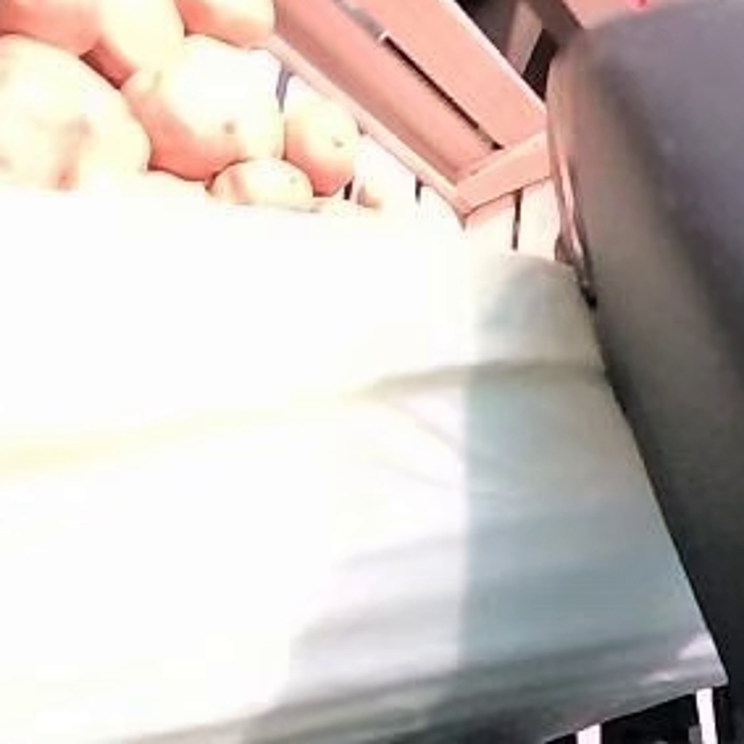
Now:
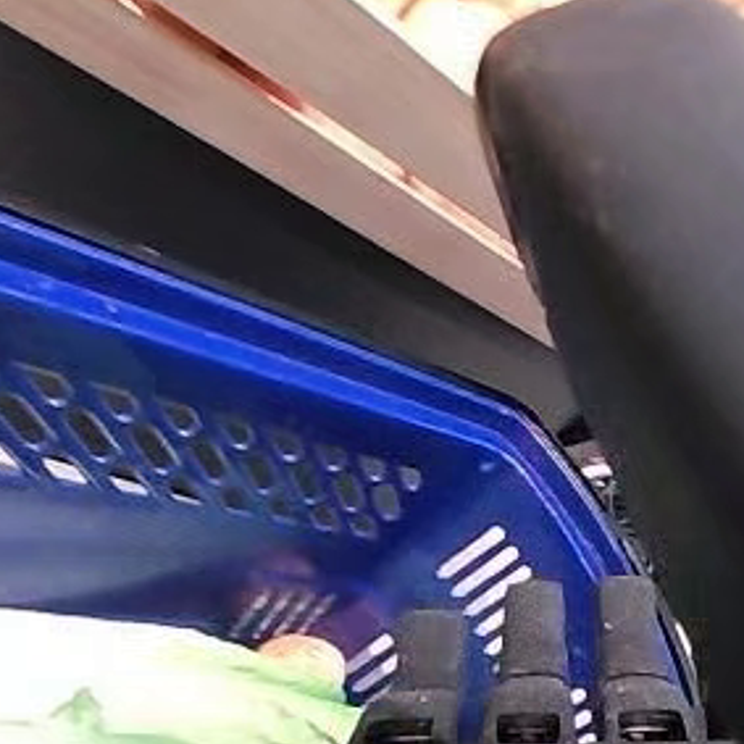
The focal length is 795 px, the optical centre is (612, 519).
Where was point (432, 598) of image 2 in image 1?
hidden
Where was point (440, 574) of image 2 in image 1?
hidden
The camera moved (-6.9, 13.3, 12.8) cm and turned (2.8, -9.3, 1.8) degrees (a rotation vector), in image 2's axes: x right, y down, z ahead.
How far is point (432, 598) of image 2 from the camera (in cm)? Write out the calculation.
Same point in image 1: hidden, so can't triangulate
Estimated depth ≈ 52.1 cm
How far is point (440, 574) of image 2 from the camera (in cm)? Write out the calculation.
Same point in image 1: hidden, so can't triangulate
Estimated depth ≈ 51.9 cm
